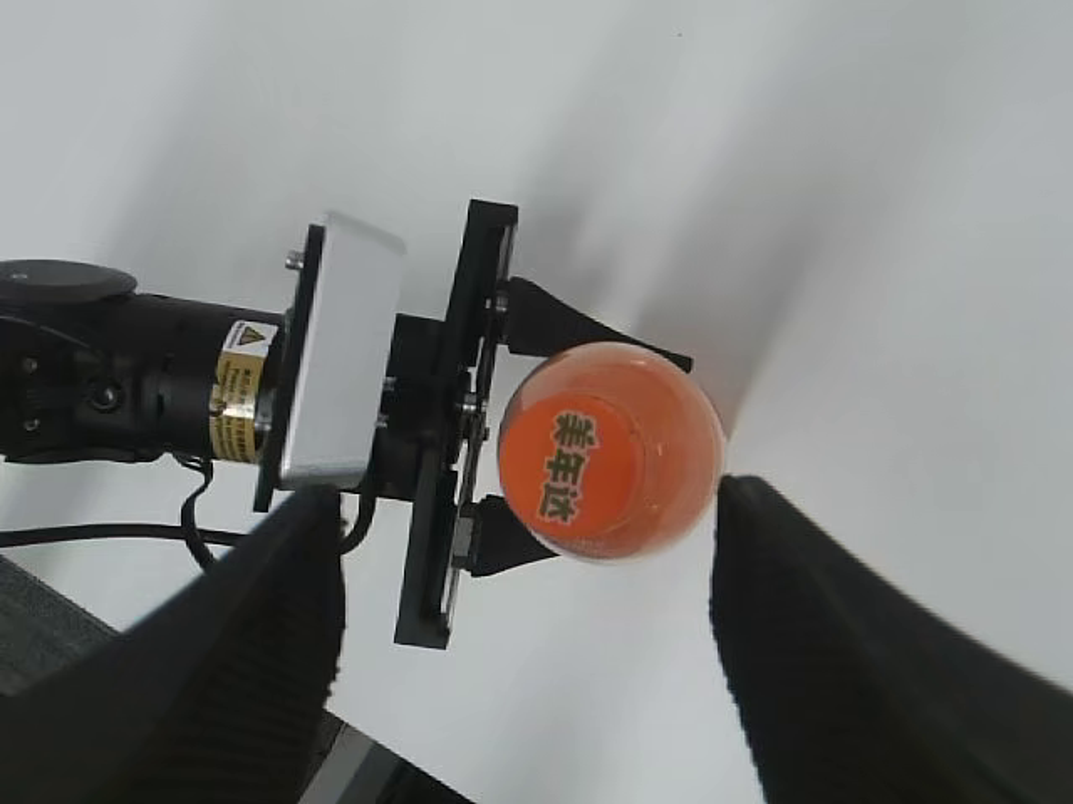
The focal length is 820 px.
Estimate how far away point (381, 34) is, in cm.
44.3
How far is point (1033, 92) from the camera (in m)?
0.364
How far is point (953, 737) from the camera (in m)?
0.062
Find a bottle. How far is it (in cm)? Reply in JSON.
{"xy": [609, 434], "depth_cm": 16.3}
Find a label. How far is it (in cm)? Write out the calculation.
Location: (240, 364)
Opposite edges: (229, 459), (250, 321)
Size in pixels = √((250 - 229)² + (459 - 321)²) = 140 px
True size ≈ 4.8 cm
Depth = focal length × true size / size in pixels = 820 × 4.8 / 140 = 28.1 cm
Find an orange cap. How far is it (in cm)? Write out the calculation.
Location: (572, 453)
Opposite edges: (506, 499), (637, 434)
Size in pixels = √((637 - 506)² + (499 - 434)²) = 146 px
True size ≈ 3.0 cm
Depth = focal length × true size / size in pixels = 820 × 3.0 / 146 = 16.8 cm
